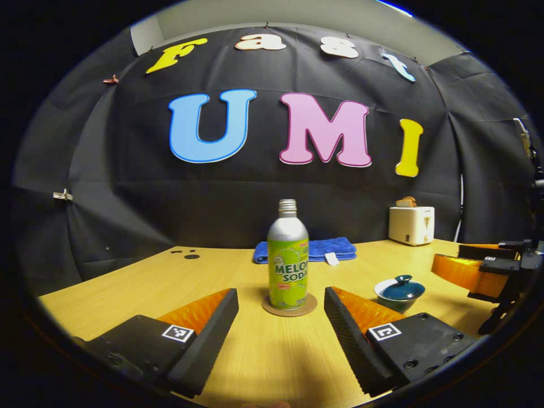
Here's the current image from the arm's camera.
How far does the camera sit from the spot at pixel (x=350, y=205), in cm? 63.9 cm
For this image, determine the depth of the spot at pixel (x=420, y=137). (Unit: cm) 57.8 cm
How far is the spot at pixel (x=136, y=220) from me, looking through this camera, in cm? 59.1 cm
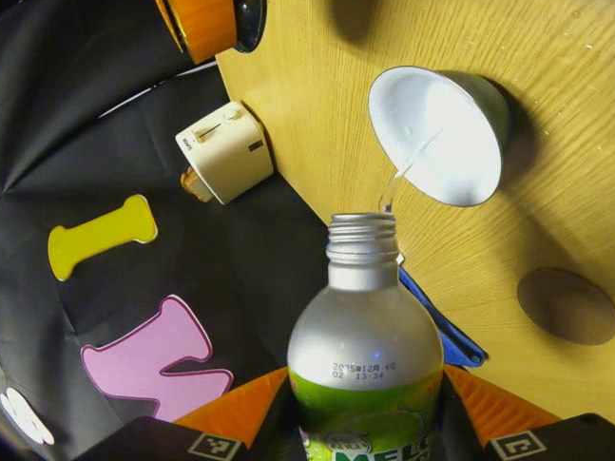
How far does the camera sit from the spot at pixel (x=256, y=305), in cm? 51.2 cm
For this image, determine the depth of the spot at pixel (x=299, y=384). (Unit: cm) 9.3 cm
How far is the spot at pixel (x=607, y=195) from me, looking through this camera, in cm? 7.8 cm
